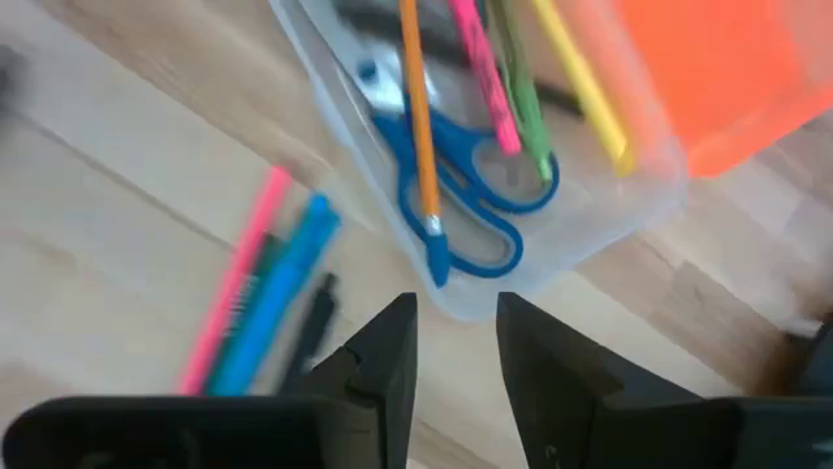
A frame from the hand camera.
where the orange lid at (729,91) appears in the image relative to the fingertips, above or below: Above.
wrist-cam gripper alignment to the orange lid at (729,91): Right 16.6 cm, up 4.9 cm.
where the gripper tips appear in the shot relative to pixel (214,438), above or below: Above.
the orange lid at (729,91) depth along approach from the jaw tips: 15.7 cm.
